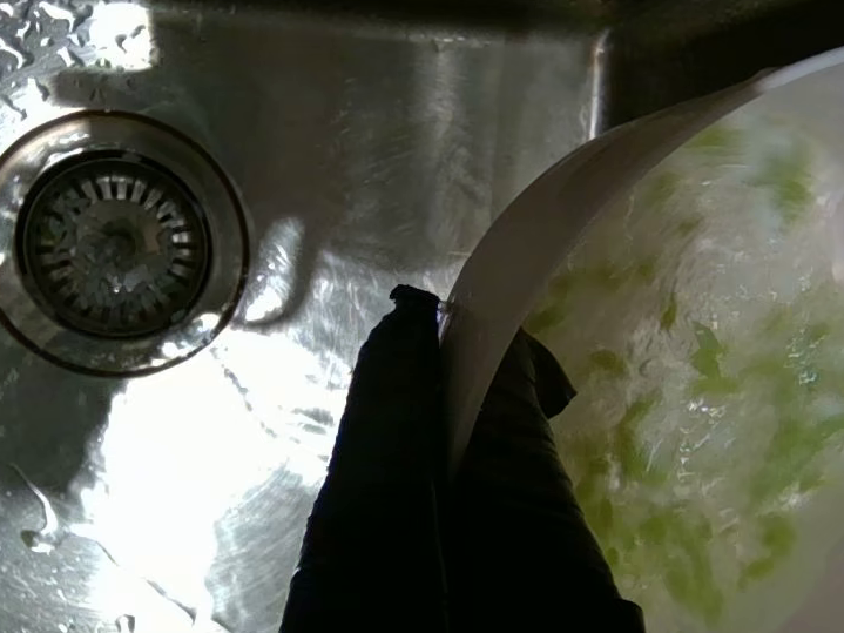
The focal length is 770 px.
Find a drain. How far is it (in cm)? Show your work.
Location: (107, 210)
Endpoints: (109, 113), (109, 374)
Size in the image = 374 − 113 = 261 px
Real size ≈ 11.2 cm
Depth = focal length × real size ÷ size in the image = 770 × 11.2 ÷ 261 = 33.0 cm
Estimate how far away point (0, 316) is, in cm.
32.6
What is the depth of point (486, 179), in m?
0.371
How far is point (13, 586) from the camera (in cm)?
36.1
